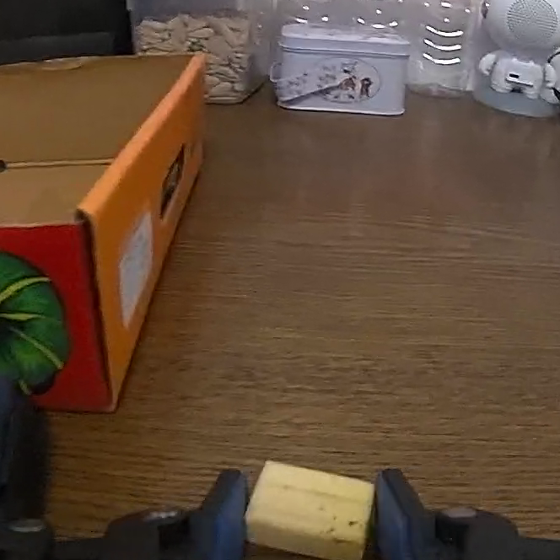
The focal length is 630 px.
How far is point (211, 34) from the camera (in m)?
0.458
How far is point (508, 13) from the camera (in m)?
0.495
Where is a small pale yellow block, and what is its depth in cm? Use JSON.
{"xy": [317, 514], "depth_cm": 14.7}
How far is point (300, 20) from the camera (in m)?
0.516
